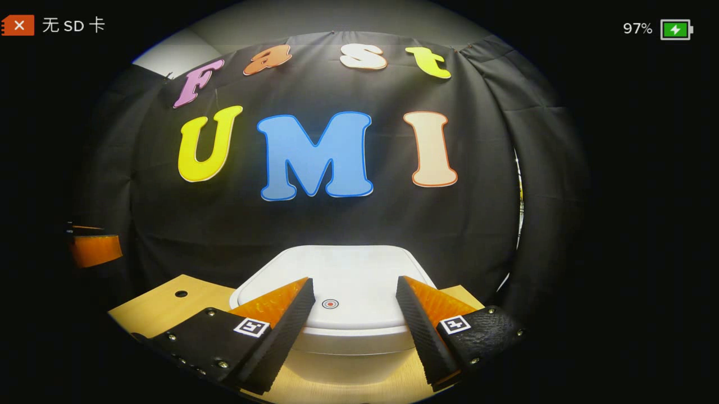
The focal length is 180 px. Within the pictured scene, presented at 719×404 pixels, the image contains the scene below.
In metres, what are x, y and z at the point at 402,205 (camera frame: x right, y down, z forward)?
(0.134, -0.004, 0.526)

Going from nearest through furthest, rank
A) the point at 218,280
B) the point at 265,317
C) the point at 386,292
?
the point at 265,317, the point at 386,292, the point at 218,280

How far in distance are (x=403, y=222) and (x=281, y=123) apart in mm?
509

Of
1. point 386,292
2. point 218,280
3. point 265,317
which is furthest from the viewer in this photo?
point 218,280

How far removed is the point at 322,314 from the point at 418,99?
0.699 metres

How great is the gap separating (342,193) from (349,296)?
38.1 cm

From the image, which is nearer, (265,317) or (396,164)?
(265,317)

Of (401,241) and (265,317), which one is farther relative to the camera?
(401,241)

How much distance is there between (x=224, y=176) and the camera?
43.8 cm

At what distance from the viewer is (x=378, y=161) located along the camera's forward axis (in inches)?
20.01

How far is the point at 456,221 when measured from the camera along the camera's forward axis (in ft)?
1.767

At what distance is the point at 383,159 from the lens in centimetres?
51.0

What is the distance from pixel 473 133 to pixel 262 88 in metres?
0.785

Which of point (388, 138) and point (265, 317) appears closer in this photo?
point (265, 317)

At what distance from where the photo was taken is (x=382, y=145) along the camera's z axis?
50.5 cm

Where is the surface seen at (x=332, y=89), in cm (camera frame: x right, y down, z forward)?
(-8.3, -43.9, 46.9)

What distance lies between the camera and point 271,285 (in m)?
0.163

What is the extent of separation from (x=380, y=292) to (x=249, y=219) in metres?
0.485

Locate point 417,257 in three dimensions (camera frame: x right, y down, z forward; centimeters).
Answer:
(19.3, 18.8, 54.1)

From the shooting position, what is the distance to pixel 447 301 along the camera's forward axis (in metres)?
0.097

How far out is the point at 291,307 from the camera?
0.095 m

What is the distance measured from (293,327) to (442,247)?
0.568 metres

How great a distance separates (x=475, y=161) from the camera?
522 millimetres
